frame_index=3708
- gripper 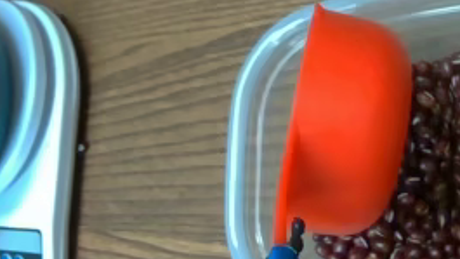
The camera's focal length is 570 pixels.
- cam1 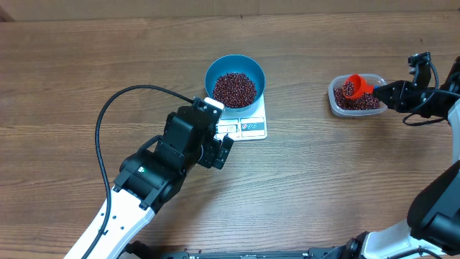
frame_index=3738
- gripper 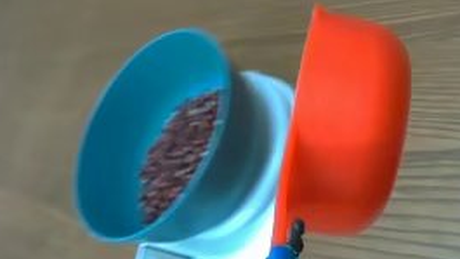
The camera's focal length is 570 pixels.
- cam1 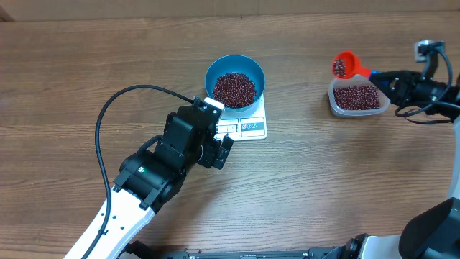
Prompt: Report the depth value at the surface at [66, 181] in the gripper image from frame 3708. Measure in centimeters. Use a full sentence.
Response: The distance between the camera and the surface at [66, 181] in the gripper image from frame 3708 comes out to 37.4 cm.

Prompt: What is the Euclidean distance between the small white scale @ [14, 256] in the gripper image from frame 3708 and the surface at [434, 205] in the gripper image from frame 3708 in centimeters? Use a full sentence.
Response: The direct distance between the small white scale @ [14, 256] in the gripper image from frame 3708 and the surface at [434, 205] in the gripper image from frame 3708 works out to 28.6 cm.

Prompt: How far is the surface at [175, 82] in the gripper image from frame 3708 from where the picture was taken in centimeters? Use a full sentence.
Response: Measured from the camera, the surface at [175, 82] in the gripper image from frame 3708 is 34.4 cm away.

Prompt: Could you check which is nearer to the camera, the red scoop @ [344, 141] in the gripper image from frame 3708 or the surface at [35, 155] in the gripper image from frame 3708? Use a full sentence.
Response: Of the red scoop @ [344, 141] in the gripper image from frame 3708 and the surface at [35, 155] in the gripper image from frame 3708, the shallower in depth is the red scoop @ [344, 141] in the gripper image from frame 3708.

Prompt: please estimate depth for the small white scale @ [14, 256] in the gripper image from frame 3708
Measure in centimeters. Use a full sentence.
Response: Relative to the camera, the small white scale @ [14, 256] in the gripper image from frame 3708 sits at a depth of 38.5 cm.

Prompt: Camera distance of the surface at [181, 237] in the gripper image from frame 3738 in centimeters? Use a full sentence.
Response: The z-distance from the camera to the surface at [181, 237] in the gripper image from frame 3738 is 40.9 cm.

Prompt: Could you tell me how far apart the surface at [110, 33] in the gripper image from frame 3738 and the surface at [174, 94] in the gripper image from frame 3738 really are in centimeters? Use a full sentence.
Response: distance from the surface at [110, 33] in the gripper image from frame 3738 to the surface at [174, 94] in the gripper image from frame 3738 is roughly 31.2 cm

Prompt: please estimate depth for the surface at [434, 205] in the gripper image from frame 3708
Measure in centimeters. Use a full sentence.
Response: Seen from the camera, the surface at [434, 205] in the gripper image from frame 3708 lies at a depth of 20.5 cm.

